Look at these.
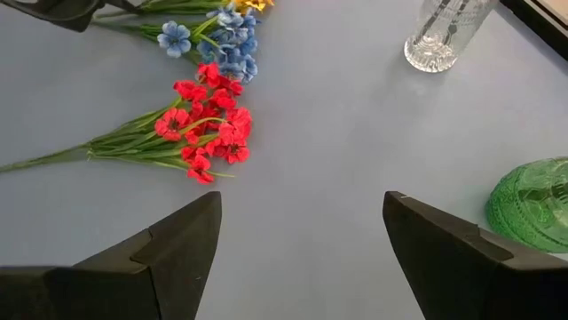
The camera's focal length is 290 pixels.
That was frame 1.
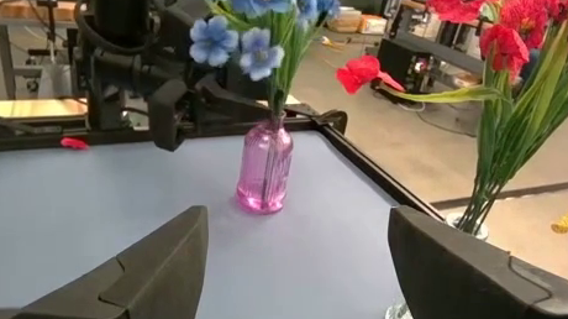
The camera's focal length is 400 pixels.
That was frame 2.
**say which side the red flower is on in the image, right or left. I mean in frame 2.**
right

